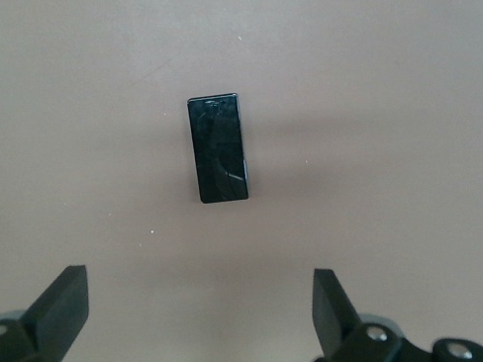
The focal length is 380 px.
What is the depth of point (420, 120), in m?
0.55
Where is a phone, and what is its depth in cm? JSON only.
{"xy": [217, 147], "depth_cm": 55.4}
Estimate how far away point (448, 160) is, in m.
0.56
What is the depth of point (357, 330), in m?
0.11
